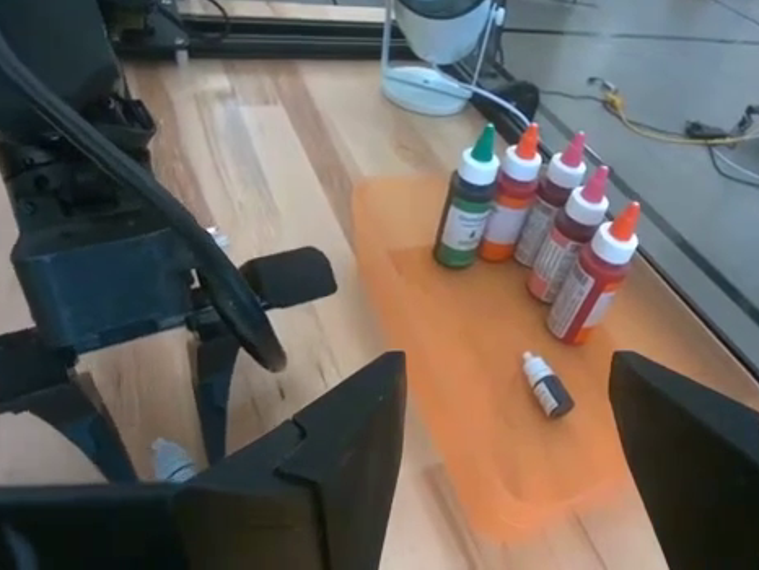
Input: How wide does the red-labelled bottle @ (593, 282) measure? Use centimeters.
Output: 3.0
